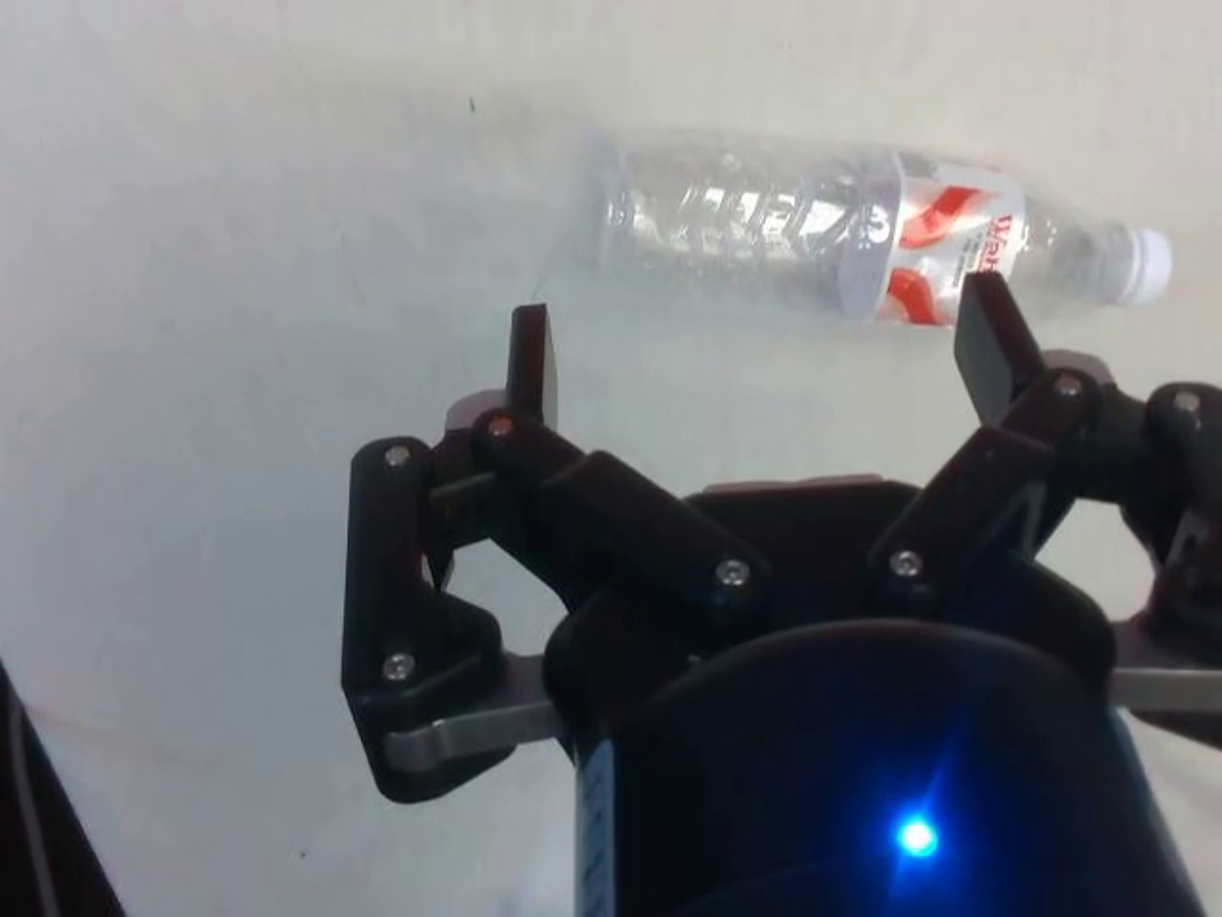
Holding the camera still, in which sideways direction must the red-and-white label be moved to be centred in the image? left
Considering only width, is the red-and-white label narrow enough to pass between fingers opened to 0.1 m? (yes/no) Yes
